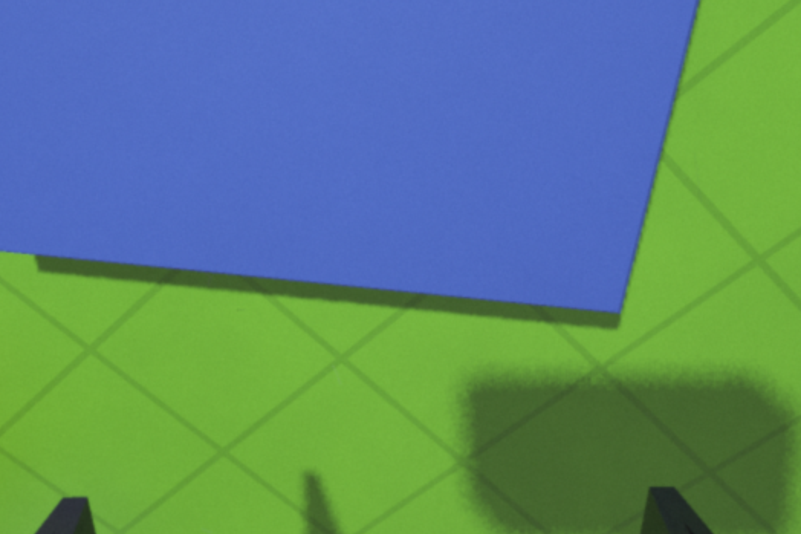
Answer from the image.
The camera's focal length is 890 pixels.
How far away from the fingertips is pixel (366, 277)? -> about 6.3 centimeters
From fingertips to the box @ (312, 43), what's the distance? -> about 7.8 centimeters
